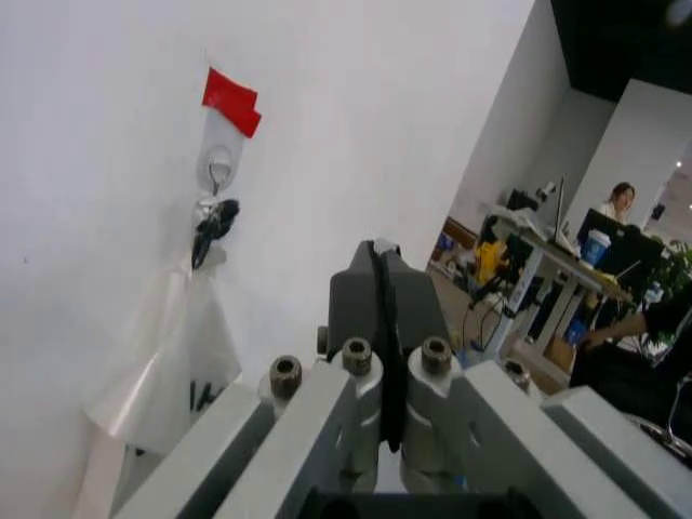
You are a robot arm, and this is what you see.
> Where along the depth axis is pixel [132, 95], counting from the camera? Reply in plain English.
Pixel [132, 95] appears at a camera distance of 9.3in.
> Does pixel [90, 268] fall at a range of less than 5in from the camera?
No.
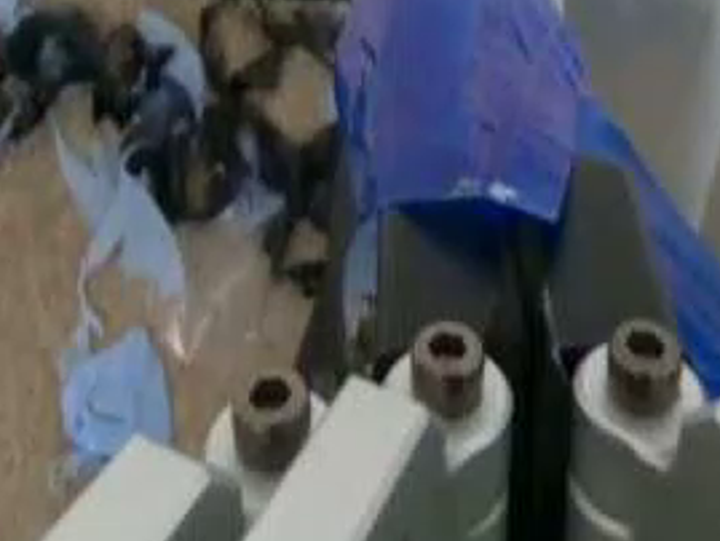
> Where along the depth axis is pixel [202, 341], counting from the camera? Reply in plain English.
Pixel [202, 341] appears at a camera distance of 19.4in.
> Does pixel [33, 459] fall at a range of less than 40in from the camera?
Yes.
